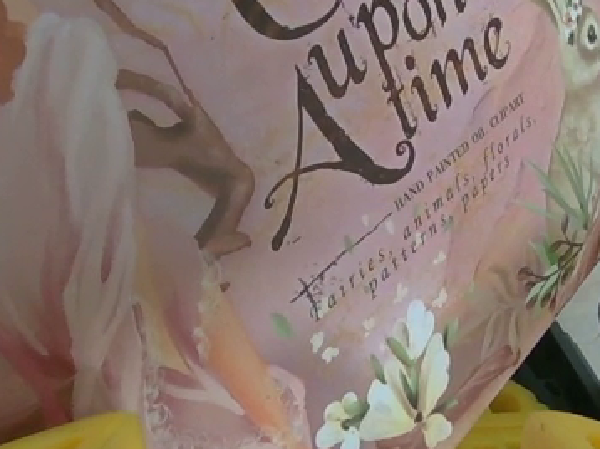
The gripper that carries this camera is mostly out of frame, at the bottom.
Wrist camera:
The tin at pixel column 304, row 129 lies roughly 5.0 centimeters from the fingertips.
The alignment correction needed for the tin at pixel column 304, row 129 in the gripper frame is 0.5 centimeters left and 3.4 centimeters up.
